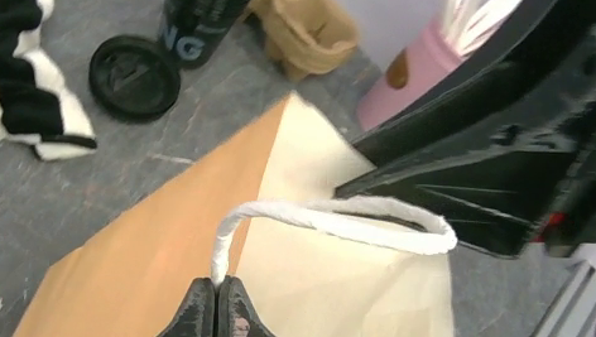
(1) Work out how far pixel x=25, y=200 is from the camera's viewpoint. Answer in a sentence.
Solution: It's about 45.2 cm away.
(2) Which sits further from the lens, pixel x=509, y=172 or pixel x=381, y=5? Tell me briefly.
Solution: Probably pixel x=381, y=5.
(3) How much distance separates the camera from pixel x=404, y=143? Tell me briefly.
Solution: About 24.6 cm from the camera.
(4) Where along the depth axis is pixel x=582, y=28, counting from the camera? Answer in a sentence.
Solution: The depth is 21.1 cm.
